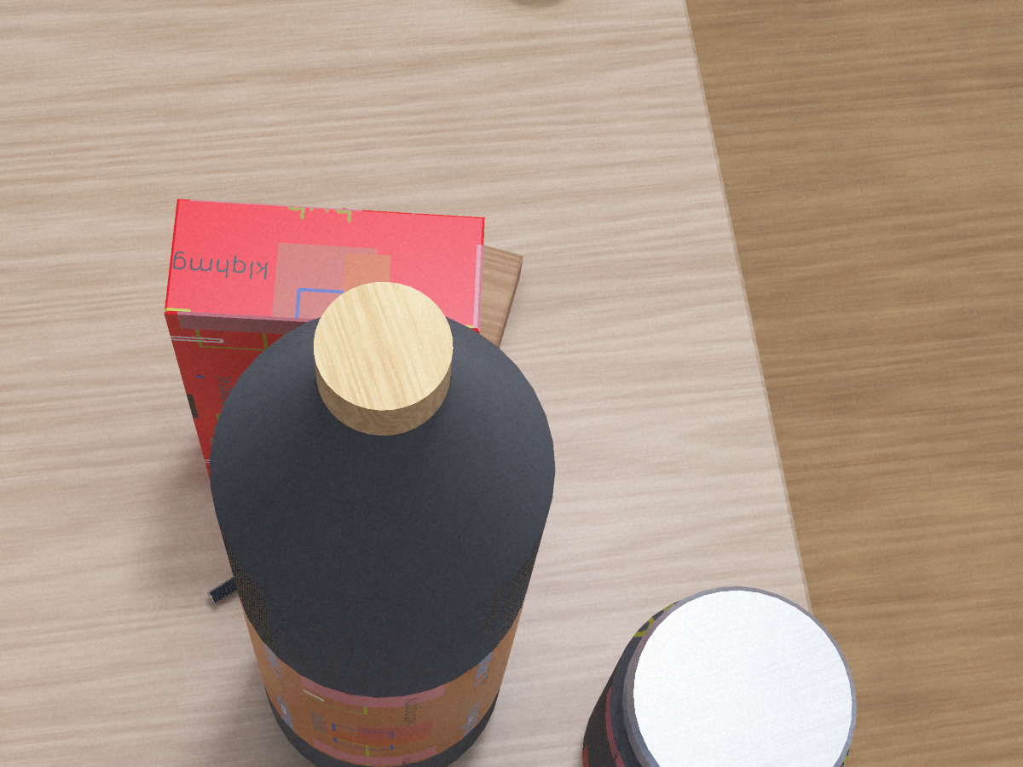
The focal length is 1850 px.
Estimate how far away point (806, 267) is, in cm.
150.6
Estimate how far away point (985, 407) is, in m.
1.470
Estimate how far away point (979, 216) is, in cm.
153.3
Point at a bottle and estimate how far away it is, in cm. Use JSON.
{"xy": [382, 525], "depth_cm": 43.2}
